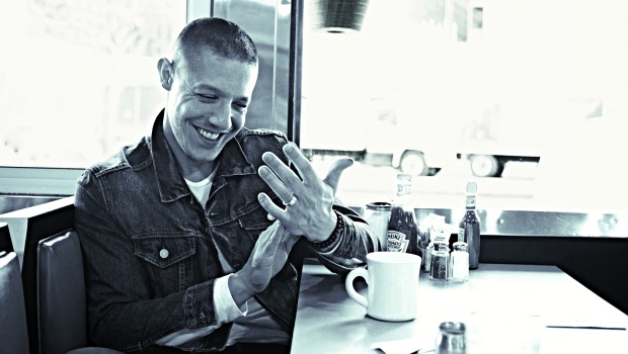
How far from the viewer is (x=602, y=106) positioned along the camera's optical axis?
2350 millimetres

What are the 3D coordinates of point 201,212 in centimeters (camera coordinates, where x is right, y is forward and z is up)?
(-33, 194, -10)

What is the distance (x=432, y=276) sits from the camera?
1.77 m

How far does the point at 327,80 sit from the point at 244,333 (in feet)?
3.13

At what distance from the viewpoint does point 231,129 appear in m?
1.94

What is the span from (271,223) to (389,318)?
2.45ft

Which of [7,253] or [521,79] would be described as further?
[521,79]

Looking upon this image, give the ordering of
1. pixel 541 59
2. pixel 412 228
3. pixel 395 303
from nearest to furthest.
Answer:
pixel 395 303
pixel 412 228
pixel 541 59

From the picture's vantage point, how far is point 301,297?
5.24 ft

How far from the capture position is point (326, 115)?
241cm

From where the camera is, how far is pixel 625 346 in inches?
49.1

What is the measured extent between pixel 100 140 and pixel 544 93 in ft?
5.29

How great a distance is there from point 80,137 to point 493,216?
1.52 m

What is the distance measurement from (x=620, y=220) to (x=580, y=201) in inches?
6.1

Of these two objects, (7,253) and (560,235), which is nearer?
(7,253)

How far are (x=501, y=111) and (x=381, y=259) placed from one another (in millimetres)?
1161

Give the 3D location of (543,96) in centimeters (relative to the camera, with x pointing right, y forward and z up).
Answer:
(81, 235, 28)

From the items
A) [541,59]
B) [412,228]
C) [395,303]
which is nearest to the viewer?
[395,303]

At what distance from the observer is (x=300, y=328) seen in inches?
52.9

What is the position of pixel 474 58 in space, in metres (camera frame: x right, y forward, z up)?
(0.57, 2.36, 0.42)

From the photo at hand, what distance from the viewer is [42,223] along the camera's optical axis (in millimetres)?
1642

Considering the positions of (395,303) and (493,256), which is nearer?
(395,303)

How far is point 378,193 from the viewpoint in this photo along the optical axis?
240cm
